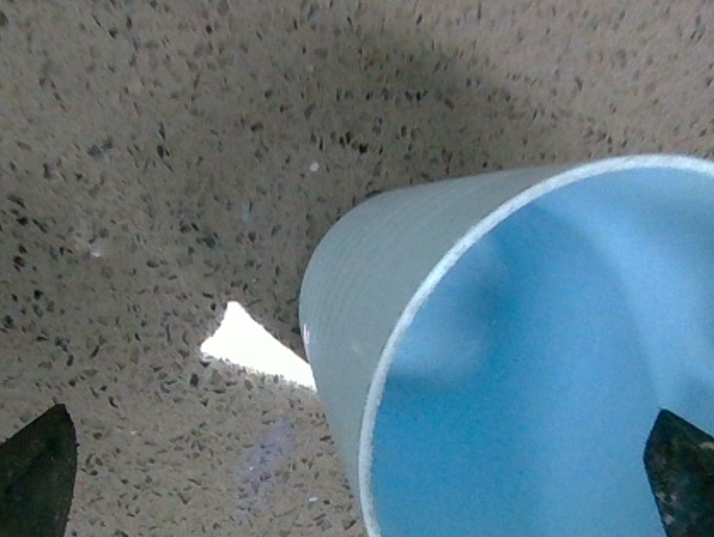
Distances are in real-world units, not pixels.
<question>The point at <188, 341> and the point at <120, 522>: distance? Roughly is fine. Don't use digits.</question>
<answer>Five centimetres.</answer>
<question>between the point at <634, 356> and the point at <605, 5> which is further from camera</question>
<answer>The point at <605, 5>.</answer>
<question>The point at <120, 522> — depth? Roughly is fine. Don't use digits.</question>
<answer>Sixteen centimetres.</answer>
